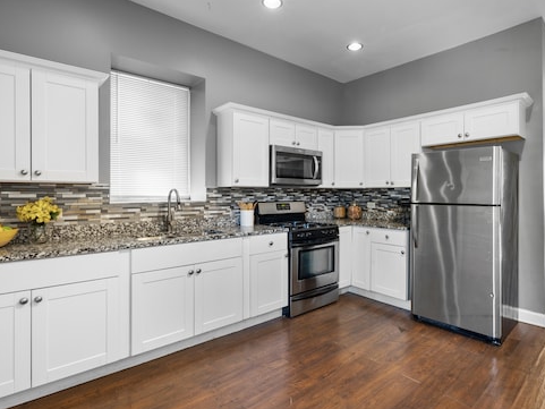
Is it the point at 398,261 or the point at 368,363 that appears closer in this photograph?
the point at 368,363

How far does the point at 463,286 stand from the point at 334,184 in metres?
1.97

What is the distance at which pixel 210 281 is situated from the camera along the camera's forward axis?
288cm

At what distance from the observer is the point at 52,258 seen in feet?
7.22

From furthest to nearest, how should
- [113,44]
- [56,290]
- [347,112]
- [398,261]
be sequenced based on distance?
[347,112] → [398,261] → [113,44] → [56,290]

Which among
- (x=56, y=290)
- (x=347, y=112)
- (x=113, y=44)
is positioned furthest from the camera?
(x=347, y=112)

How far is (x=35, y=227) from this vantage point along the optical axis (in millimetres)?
2543

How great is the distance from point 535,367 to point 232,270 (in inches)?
96.0

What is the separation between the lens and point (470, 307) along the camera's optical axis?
2.80 m

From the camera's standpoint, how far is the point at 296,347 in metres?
2.79

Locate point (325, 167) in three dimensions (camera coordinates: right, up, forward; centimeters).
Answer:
(69, 48, 420)

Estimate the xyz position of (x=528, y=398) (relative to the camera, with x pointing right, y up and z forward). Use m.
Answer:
(1.60, -1.21, 1.98)

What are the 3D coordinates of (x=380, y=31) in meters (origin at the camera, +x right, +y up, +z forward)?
(1.13, 1.81, 3.35)

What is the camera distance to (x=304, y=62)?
14.0 ft

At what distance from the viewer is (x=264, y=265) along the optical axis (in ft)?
10.6

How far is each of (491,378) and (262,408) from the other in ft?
5.12

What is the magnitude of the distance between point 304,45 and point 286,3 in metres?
0.86

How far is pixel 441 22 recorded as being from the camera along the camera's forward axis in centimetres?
309

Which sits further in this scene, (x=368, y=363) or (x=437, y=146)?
(x=437, y=146)

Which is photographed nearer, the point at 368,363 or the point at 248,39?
the point at 368,363

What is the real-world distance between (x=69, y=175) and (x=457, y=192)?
3.09 m

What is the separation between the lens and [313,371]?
242cm

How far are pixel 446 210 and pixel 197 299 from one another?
2301 mm
